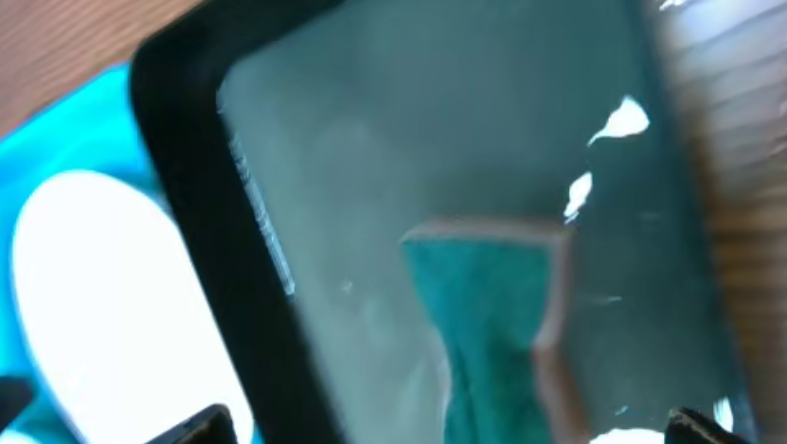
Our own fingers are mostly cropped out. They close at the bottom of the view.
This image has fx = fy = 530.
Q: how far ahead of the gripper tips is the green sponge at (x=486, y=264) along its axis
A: About 8.4 cm along the axis.
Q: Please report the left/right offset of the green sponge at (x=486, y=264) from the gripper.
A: It's 1.3 cm right.
